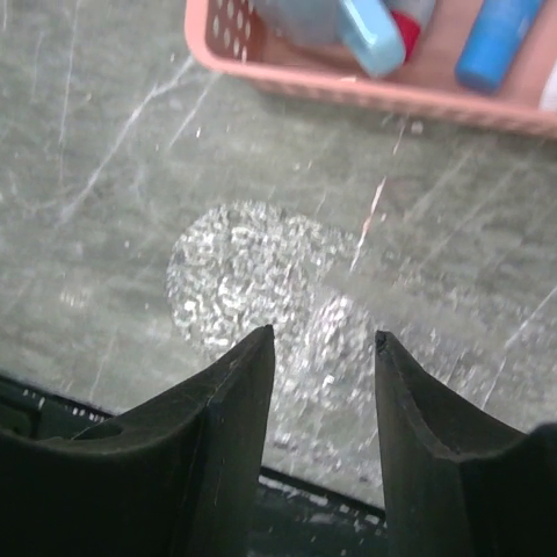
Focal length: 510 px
Query: Which horizontal side of the tray near column 526, row 79 does the robot's hand occupy in the photo?
Result: Left
Query: Holding the camera still, in which sideways direction must the blue toothpaste tube near column 494, row 35 be moved to be centred in the image?
Result: Left
